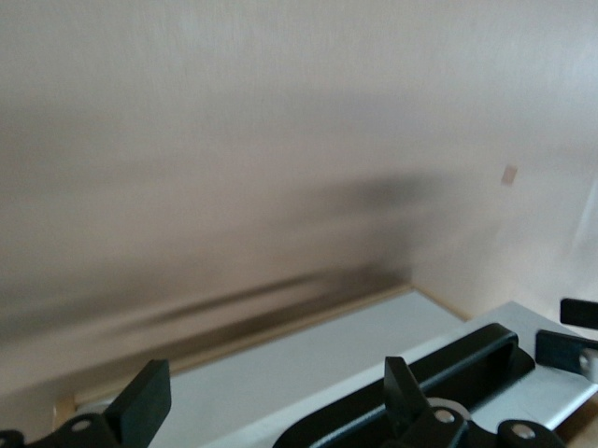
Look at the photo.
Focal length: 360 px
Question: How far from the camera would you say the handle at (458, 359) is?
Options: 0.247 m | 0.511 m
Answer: 0.247 m

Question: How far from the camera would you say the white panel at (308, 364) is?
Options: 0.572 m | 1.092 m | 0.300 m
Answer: 0.300 m

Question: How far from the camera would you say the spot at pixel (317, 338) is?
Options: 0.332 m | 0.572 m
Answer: 0.332 m

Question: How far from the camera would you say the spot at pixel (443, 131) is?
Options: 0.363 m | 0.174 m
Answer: 0.363 m

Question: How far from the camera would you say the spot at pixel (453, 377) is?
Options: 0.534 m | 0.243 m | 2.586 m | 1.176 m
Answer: 0.243 m

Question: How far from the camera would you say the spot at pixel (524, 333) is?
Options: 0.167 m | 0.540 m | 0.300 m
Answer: 0.300 m

